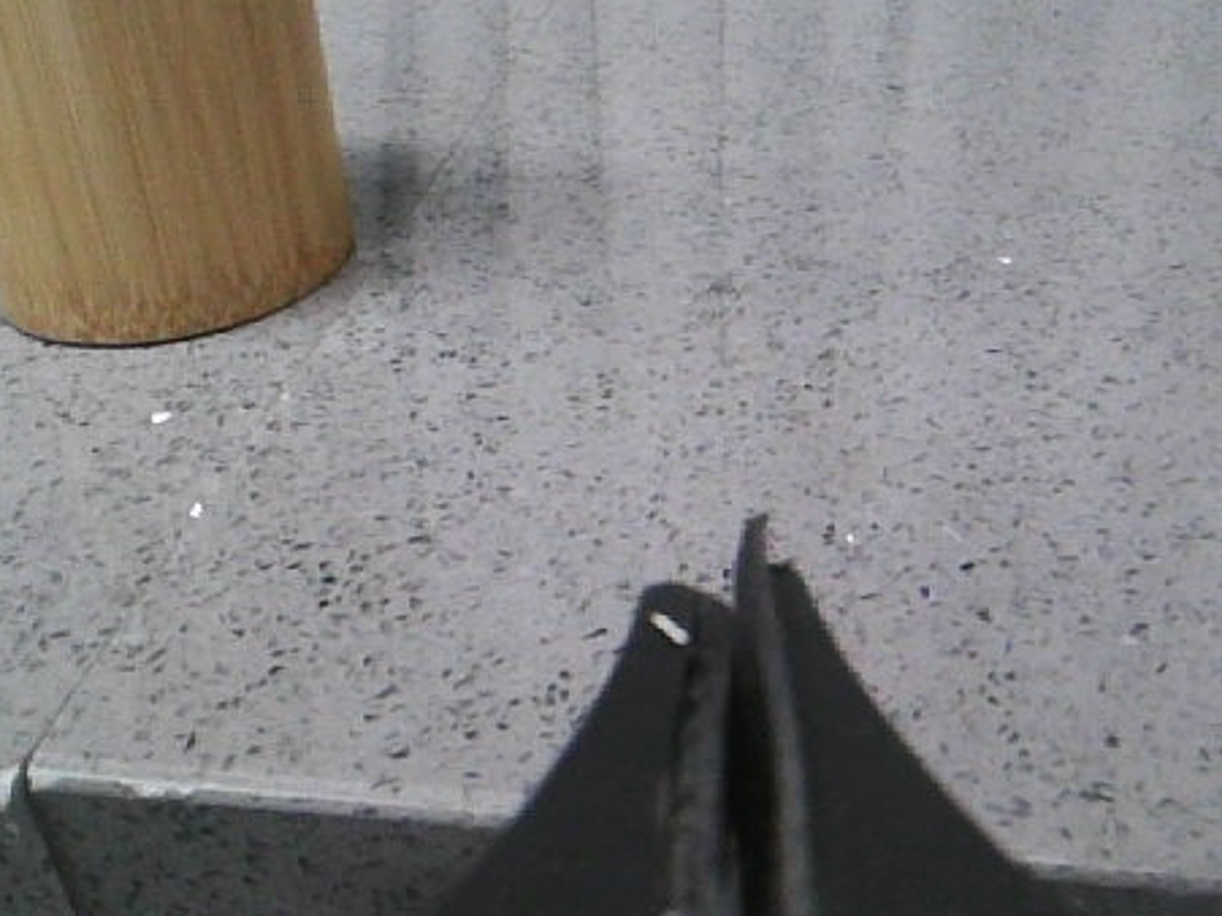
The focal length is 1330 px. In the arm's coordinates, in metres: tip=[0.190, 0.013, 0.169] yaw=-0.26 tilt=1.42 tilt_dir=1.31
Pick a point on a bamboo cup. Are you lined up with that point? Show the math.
Bamboo cup: at (117, 23)
Going straight down, the gripper lands: below the picture
Offset right in the picture ≈ -0.112 m
Offset up in the picture ≈ 0.161 m
Picture right, in the arm's axes = (cos(yaw), sin(yaw)) = (cos(-0.26), sin(-0.26)) = (0.966, -0.257)
Picture up, in the arm's axes = (-sin(yaw), cos(yaw)) = (0.257, 0.966)
Move = offset right × picture right + offset up × picture up = -0.112 × (0.966, -0.257) + 0.161 × (0.257, 0.966) = (-0.067, 0.184) m
Target = tip + move = (0.190, 0.013) + (-0.067, 0.184) = (0.123, 0.197) m
Length of the move = √((-0.067)² + 0.184²) = 0.196 m
Lined up (within 0.02 m)? 0.196 ≥ 0.02, so no
